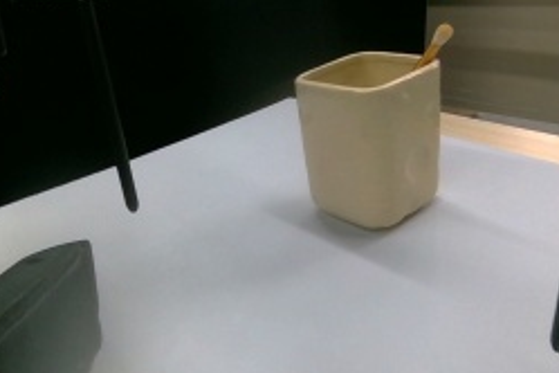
spatial distance the cup at 367,97 to the brush at 443,32: 0.08 m
the cup maximum length: 0.14 m
breadth of the cup: 0.10 m
